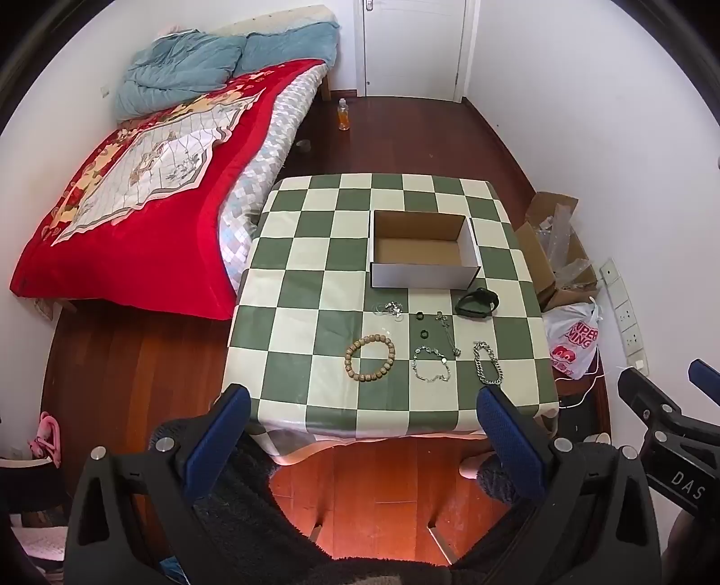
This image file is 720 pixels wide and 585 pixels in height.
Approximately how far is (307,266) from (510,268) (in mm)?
402

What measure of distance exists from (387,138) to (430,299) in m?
1.479

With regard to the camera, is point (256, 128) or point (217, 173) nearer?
point (217, 173)

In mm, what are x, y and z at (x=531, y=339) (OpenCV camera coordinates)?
(305, 61, 427)

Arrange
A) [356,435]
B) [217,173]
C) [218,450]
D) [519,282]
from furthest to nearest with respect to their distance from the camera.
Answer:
[217,173]
[519,282]
[356,435]
[218,450]

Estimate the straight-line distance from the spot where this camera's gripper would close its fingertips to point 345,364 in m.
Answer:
0.288

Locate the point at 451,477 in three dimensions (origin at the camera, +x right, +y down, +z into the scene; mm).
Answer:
(268, 518, 681)

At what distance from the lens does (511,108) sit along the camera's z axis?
1.194 meters

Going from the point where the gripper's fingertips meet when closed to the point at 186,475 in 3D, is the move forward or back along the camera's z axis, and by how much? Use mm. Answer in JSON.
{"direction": "back", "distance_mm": 76}

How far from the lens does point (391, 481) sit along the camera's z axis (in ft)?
2.248

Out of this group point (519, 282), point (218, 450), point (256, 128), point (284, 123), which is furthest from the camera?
point (284, 123)

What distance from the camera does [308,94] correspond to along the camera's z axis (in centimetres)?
103.3

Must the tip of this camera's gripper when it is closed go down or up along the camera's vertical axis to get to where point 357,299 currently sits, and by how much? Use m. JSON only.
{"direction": "up", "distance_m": 0.044}

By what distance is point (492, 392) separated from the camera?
0.320 feet

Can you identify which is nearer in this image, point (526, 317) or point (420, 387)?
point (420, 387)

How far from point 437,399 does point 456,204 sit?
17.21 inches

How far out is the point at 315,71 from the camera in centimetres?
118.0

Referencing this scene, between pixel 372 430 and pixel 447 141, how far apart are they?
5.857 ft

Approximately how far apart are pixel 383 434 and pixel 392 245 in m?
0.341

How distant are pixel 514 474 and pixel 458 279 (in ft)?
1.336

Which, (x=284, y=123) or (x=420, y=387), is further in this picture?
(x=284, y=123)

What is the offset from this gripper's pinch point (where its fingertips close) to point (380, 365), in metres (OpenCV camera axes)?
(0.028, 0.057, 0.286)

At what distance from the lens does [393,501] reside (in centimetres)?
65.4

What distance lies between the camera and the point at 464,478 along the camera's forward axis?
0.676 metres

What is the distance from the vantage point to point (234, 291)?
64.2 centimetres

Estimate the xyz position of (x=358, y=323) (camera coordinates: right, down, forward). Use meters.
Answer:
(-0.005, 0.030, 0.450)

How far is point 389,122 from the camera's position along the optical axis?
5.378ft
